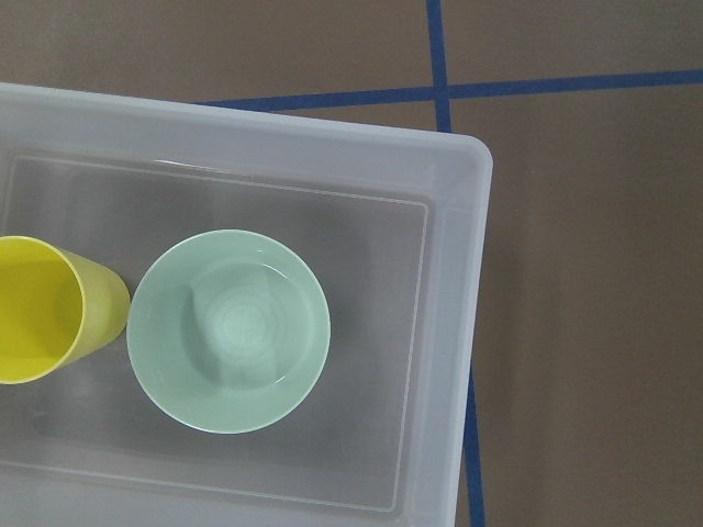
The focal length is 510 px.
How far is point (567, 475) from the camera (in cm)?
34.0
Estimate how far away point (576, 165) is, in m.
0.354
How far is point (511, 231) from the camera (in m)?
0.351
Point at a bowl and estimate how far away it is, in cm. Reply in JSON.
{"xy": [229, 331], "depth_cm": 34.6}
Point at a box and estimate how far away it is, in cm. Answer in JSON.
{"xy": [467, 331], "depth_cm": 25.0}
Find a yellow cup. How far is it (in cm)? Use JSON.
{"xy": [44, 311], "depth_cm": 32.9}
